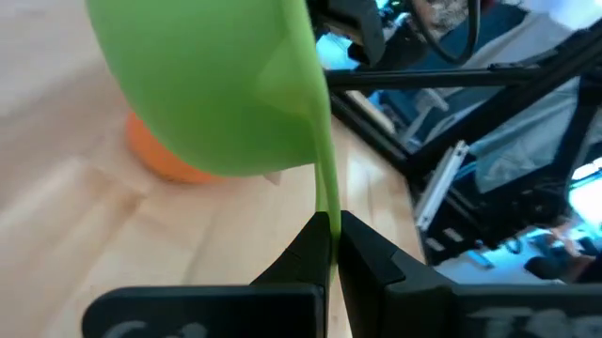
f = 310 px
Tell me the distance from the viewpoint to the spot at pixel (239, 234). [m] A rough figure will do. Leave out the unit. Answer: 0.22
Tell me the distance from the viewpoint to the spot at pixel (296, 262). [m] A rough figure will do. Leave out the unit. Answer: 0.07
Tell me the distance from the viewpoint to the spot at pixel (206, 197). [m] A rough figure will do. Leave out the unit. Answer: 0.22
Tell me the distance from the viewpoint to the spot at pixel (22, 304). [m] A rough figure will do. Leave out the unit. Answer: 0.12
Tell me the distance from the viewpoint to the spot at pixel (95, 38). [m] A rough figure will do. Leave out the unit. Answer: 0.23
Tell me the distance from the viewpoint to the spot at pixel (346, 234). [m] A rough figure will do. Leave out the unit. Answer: 0.09
